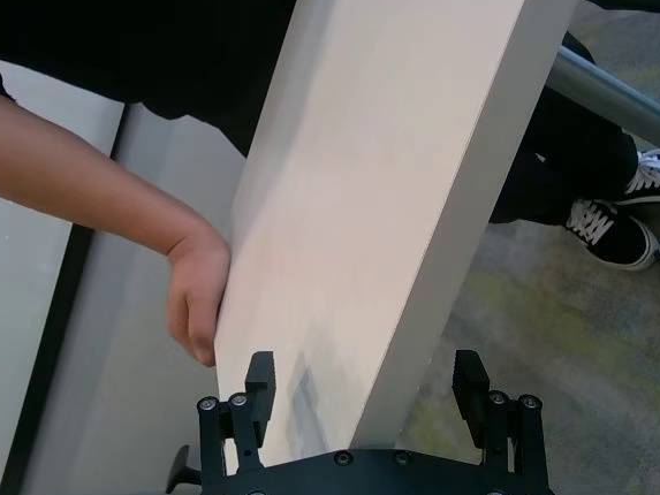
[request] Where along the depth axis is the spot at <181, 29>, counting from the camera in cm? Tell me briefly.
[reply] Somewhere near 45.7 cm.
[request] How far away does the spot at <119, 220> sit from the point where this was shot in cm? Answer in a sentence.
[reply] The spot at <119, 220> sits about 39.8 cm away.
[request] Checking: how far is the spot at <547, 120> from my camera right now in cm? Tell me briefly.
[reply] Depth: 72.7 cm.
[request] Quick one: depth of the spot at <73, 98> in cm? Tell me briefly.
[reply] 113.5 cm, roughly.
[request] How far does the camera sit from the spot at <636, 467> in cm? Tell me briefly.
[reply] Roughly 76.7 cm.
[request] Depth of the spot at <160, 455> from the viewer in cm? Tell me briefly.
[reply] Maybe 150.8 cm.
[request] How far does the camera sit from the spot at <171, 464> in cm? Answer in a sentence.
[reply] I'd say 152.8 cm.
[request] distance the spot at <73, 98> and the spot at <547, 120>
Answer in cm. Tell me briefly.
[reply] Approximately 109.1 cm.
